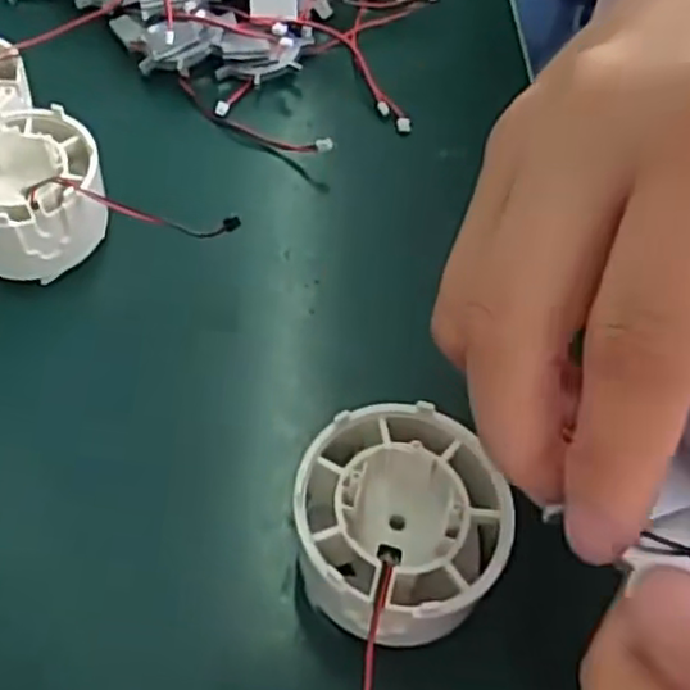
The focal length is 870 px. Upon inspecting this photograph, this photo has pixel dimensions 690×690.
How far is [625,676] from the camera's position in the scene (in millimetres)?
162

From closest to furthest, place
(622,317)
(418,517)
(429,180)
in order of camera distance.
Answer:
(622,317)
(418,517)
(429,180)

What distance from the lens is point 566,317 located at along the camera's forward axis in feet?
0.512

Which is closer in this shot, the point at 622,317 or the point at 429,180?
the point at 622,317

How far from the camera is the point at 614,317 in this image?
0.148 meters

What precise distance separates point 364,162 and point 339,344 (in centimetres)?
8.8

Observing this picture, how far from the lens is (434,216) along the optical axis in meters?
0.320

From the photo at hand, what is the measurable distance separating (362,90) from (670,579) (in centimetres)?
24.1

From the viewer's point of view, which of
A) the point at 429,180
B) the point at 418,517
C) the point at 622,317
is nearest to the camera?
the point at 622,317

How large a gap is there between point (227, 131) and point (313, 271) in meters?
0.076

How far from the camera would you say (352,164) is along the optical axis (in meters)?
0.333

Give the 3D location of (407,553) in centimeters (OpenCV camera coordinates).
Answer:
(1.5, 5.1, 22.9)

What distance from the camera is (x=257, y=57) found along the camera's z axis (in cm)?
34.6

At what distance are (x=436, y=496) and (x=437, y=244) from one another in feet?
0.365

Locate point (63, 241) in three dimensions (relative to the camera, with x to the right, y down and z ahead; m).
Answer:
(-0.092, -0.033, 0.275)

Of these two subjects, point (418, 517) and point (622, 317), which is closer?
point (622, 317)

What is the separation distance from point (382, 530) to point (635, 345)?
0.104m

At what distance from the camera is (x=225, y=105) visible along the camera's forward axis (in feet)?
1.103

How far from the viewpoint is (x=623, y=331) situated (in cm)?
14.8

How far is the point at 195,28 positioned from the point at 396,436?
0.196m

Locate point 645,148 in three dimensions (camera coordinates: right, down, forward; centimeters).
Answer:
(4.8, -3.2, 14.4)

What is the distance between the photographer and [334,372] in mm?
275
